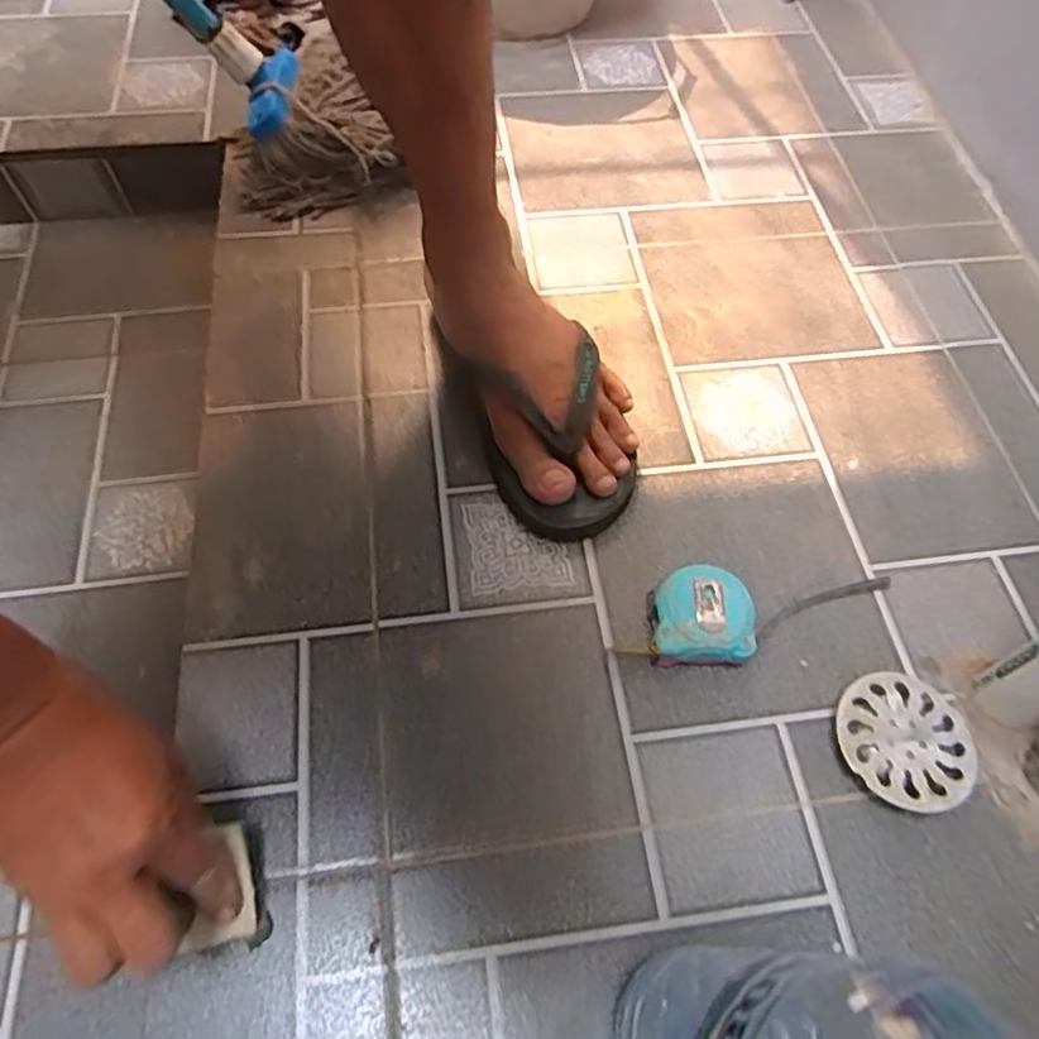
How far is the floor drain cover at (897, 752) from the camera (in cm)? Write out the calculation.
Endpoints: (836, 743), (975, 743)
True size ≈ 8.9 cm
Size in pixels = 975 − 836 = 139 px
Focal length ≈ 740 px
Distance = focal length × true size / size in pixels = 740 × 8.9 / 139 = 47.4 cm
